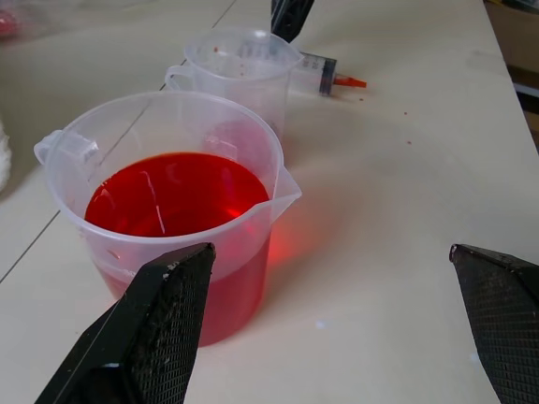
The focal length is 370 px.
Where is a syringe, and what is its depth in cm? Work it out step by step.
Position in the image: (314, 75)
Opposite edges: (326, 95), (332, 59)
Size in pixels = √((332 - 326)² + (95 - 59)²) = 36 px
Physical size ≈ 3.5 cm
Distance from the camera = focal length × physical size / size in pixels = 370 × 3.5 / 36 = 36.0 cm
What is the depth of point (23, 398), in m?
0.182
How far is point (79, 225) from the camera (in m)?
0.131
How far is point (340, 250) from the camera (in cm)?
26.3
